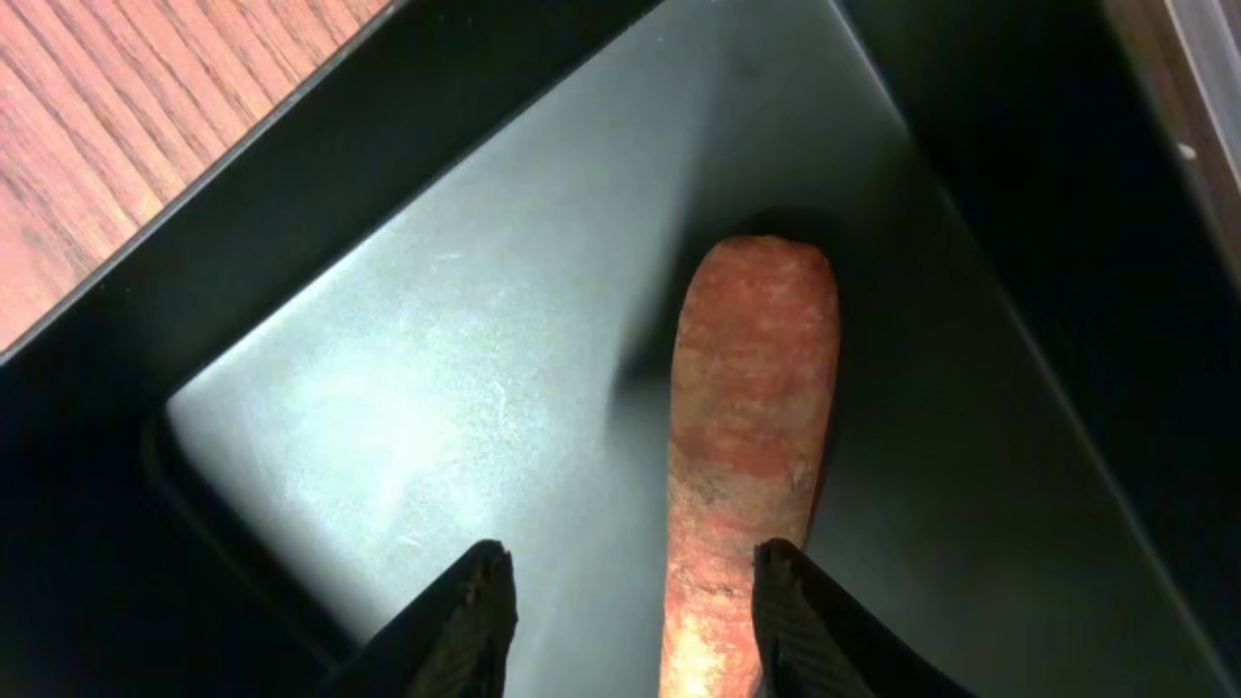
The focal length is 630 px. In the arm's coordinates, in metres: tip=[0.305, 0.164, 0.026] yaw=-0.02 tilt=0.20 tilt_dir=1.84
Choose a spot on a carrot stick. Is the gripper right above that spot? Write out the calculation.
Carrot stick: at (749, 419)
Going straight down, the gripper lands at: (631, 467)
Gap right in the picture ≈ 0.019 m
Gap up in the picture ≈ 0.021 m
Picture right, in the arm's axes = (cos(yaw), sin(yaw)) = (cos(-0.02), sin(-0.02)) = (1.000, -0.020)
Picture up, in the arm's axes = (-sin(yaw), cos(yaw)) = (0.020, 1.000)
Move = gap right × picture right + gap up × picture up = 0.019 × (1.000, -0.020) + 0.021 × (0.020, 1.000) = (0.019, 0.021) m
New position = tip + move = (0.305, 0.164) + (0.019, 0.021) = (0.324, 0.185) m
Distance to move = √(0.019² + 0.021²) = 0.028 m
Lined up (within 0.02 m)? 0.028 ≥ 0.02, so no
